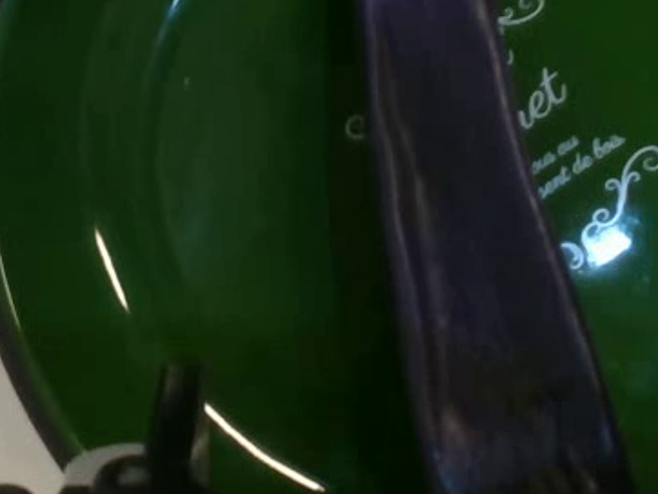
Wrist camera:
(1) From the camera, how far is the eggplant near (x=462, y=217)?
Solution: ~21.4 centimetres.
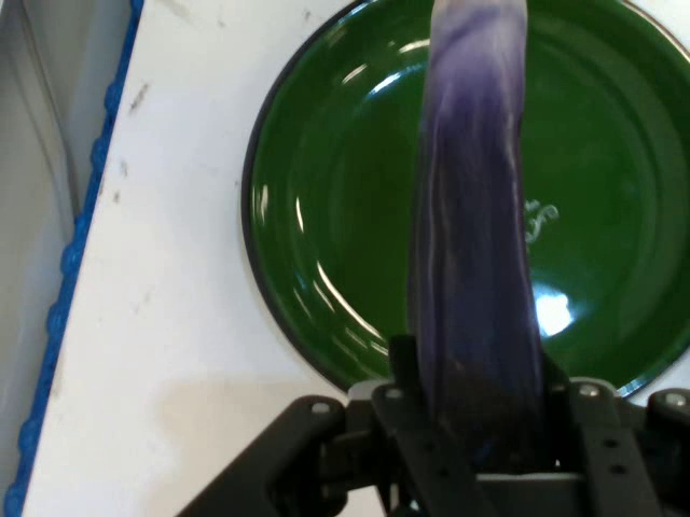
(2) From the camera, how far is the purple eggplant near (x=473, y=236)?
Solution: ~15.0 centimetres.
